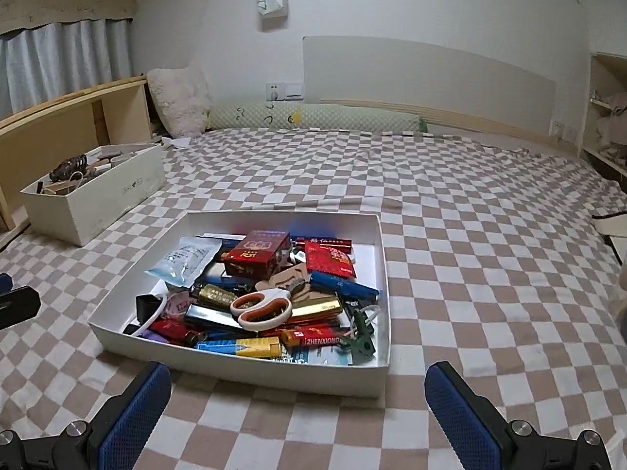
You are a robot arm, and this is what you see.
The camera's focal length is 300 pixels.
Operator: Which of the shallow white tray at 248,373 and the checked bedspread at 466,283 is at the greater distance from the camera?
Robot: checked bedspread
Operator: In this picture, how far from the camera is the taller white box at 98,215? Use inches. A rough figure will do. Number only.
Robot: 20
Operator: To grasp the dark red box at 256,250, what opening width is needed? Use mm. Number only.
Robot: 81
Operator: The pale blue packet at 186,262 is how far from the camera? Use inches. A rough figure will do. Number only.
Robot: 14
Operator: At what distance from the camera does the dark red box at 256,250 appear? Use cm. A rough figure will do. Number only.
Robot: 35
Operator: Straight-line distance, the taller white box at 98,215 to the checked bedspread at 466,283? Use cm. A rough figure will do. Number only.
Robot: 67
